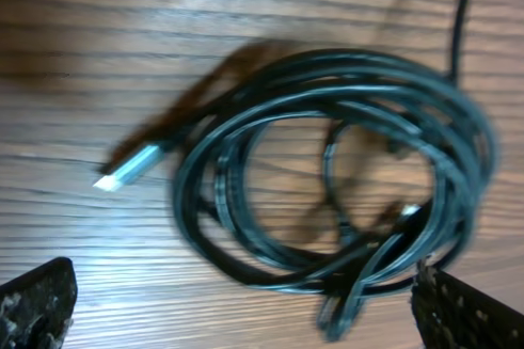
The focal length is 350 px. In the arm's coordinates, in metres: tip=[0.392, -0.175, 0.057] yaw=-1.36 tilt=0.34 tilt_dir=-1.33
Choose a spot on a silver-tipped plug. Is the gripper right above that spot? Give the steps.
Silver-tipped plug: pixel (146, 156)
Going straight down, the gripper lands at: (201, 183)
Offset right in the picture ≈ -0.020 m
Offset up in the picture ≈ 0.012 m
Picture right, in the arm's axes = (cos(yaw), sin(yaw)) = (cos(-1.36), sin(-1.36)) = (0.209, -0.978)
Picture up, in the arm's axes = (-sin(yaw), cos(yaw)) = (0.978, 0.209)
Move = offset right × picture right + offset up × picture up = -0.020 × (0.209, -0.978) + 0.012 × (0.978, 0.209) = (0.008, 0.022) m
Goal = tip + move = (0.392, -0.175) + (0.008, 0.022) = (0.400, -0.153) m
Distance to move = √(0.008² + 0.022²) = 0.023 m
Lined up (within 0.02 m)? 0.023 ≥ 0.02, so no
